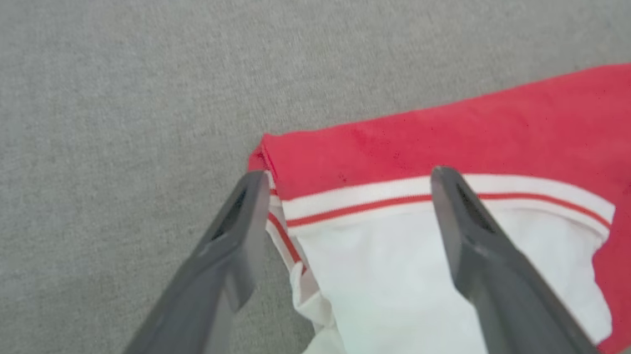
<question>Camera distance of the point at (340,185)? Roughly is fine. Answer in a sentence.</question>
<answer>The z-distance from the camera to the point at (340,185) is 21 cm.</answer>
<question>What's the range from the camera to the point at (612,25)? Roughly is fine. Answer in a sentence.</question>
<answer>The point at (612,25) sits 25 cm from the camera.</answer>
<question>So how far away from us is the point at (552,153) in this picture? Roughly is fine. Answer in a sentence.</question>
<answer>The point at (552,153) has a depth from the camera of 21 cm.</answer>
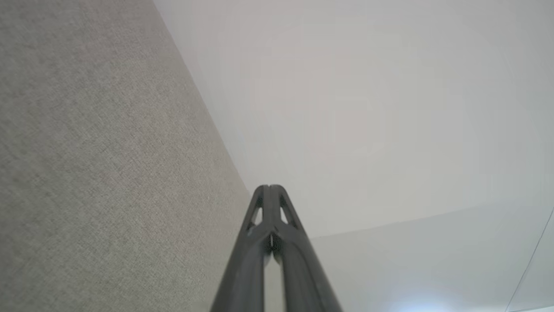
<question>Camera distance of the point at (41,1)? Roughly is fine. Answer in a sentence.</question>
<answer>The z-distance from the camera to the point at (41,1) is 16 cm.</answer>
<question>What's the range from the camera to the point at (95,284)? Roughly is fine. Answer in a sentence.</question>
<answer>The point at (95,284) sits 15 cm from the camera.</answer>
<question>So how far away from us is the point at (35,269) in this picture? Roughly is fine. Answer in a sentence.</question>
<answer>The point at (35,269) has a depth from the camera of 12 cm.</answer>
